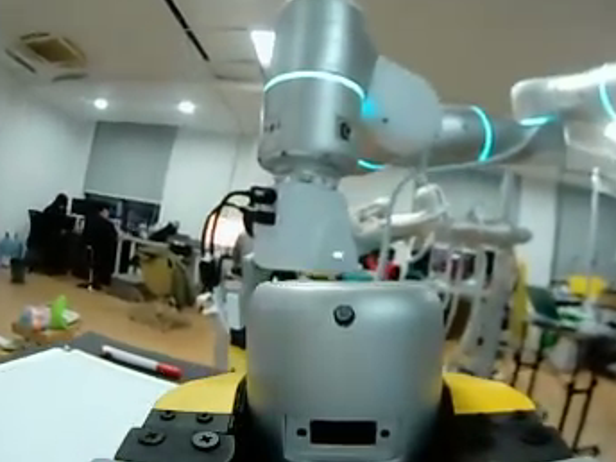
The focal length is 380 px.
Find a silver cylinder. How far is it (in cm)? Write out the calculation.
Position in the image: (325, 58)
Opposite edges: (267, 76), (364, 95)
Size in pixels = √((364 - 267)² + (95 - 76)²) = 99 px
True size ≈ 9.5 cm
Depth = focal length × true size / size in pixels = 380 × 9.5 / 99 = 36.5 cm
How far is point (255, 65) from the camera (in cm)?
338.2
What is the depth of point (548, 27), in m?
2.147
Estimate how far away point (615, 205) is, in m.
4.202
